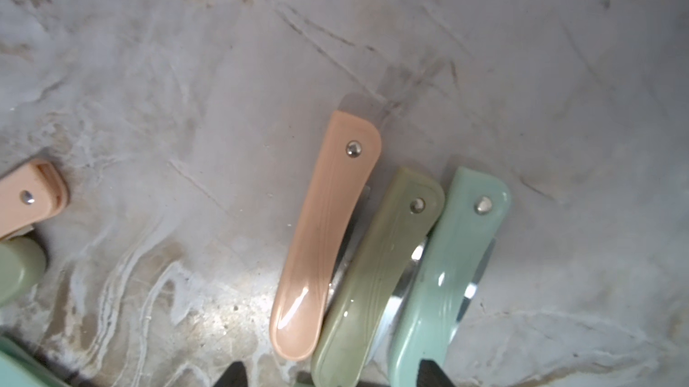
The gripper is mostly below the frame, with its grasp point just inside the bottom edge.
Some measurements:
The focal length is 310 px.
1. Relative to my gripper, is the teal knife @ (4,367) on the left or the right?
Left
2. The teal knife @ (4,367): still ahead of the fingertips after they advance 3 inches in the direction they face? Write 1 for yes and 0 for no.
0
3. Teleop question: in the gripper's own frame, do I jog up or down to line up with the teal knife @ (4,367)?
Down
